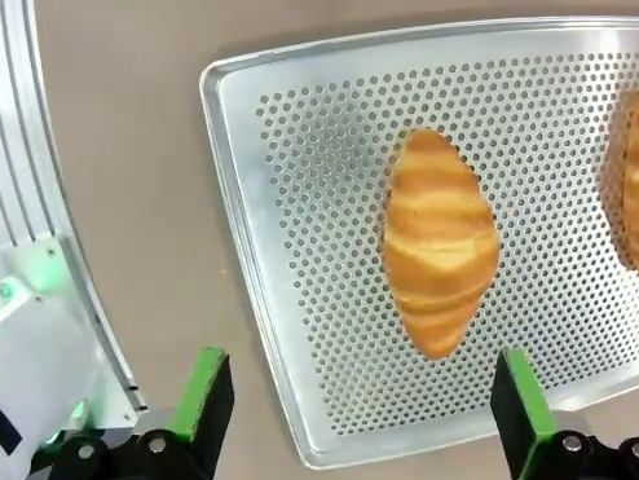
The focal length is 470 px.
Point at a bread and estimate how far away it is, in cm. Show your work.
Location: (441, 255)
Edge pixels: (384, 242), (499, 246)
Span in pixels = √((499 − 384)² + (246 − 242)²) = 115 px
Physical span ≈ 6.7 cm
Distance from the camera = focal length × physical span ÷ span in pixels = 470 × 6.7 ÷ 115 = 27.4 cm
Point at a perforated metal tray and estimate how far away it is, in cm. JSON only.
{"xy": [308, 120], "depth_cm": 27.0}
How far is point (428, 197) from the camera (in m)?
0.250
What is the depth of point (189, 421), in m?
0.102
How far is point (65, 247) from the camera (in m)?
0.414
